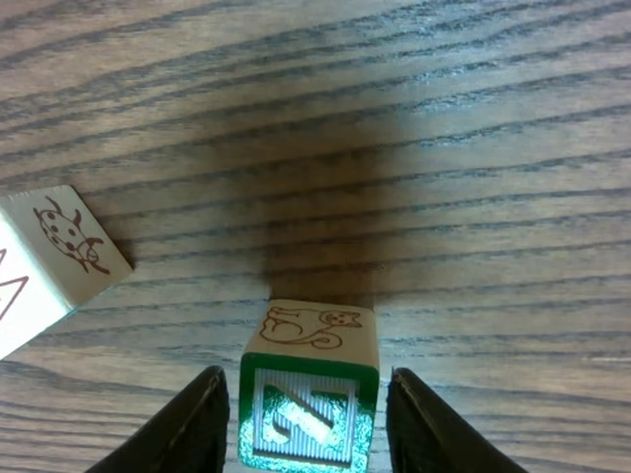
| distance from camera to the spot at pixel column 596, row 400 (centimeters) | 12 |
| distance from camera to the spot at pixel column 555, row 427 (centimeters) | 12 |
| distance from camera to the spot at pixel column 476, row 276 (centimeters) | 11 |
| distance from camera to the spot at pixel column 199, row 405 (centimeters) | 7 |
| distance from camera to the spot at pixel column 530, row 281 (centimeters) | 11 |
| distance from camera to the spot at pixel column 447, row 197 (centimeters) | 11 |
